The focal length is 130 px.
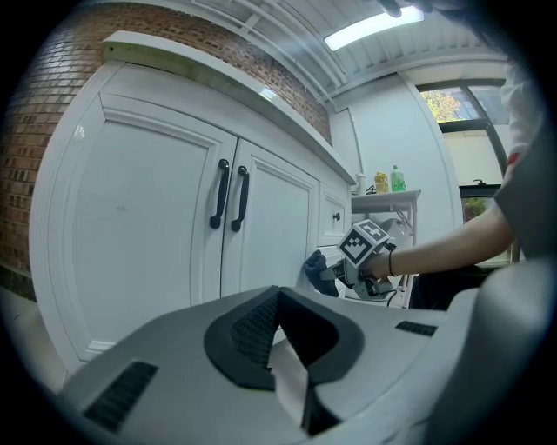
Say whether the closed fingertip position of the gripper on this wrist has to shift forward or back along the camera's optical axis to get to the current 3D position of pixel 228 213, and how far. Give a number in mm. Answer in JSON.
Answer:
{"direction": "forward", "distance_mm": 120}

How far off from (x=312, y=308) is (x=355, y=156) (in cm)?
204.8

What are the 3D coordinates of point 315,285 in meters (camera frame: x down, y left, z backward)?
(0.186, -0.109, -0.340)

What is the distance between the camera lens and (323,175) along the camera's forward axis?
474 mm

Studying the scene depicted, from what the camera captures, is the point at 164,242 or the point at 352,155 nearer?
the point at 164,242

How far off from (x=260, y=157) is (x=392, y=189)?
97.9 centimetres

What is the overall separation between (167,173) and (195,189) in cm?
5.2

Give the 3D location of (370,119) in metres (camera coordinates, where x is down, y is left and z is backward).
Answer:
(-1.442, -1.337, -1.372)

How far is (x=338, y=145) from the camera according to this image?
1.744 m

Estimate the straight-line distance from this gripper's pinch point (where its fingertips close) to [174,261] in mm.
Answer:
175

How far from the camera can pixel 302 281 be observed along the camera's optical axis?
36.6 cm

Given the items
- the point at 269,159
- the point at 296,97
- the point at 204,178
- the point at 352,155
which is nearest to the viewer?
the point at 204,178

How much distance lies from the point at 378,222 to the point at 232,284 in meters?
1.530

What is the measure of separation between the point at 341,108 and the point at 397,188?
1.967m

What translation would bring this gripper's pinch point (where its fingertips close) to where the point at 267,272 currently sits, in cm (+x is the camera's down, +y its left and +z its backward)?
(6.6, 2.9, -17.4)

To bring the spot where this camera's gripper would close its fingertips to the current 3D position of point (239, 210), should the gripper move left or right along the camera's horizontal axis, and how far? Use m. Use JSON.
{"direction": "left", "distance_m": 0.073}

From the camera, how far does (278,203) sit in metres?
0.317

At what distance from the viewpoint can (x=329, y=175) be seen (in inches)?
20.20

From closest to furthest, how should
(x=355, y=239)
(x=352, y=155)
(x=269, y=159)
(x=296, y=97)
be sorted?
(x=355, y=239), (x=269, y=159), (x=296, y=97), (x=352, y=155)

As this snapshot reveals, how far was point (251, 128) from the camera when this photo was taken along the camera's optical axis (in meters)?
0.265

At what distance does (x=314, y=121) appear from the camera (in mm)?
1496

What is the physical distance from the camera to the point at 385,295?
0.657 ft

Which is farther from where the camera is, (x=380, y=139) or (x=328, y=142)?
(x=328, y=142)

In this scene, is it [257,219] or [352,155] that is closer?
[257,219]

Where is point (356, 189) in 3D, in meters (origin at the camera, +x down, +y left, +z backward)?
(-0.243, -0.644, -0.959)

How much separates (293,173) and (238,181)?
0.572 ft

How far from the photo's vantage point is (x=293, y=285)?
340 millimetres
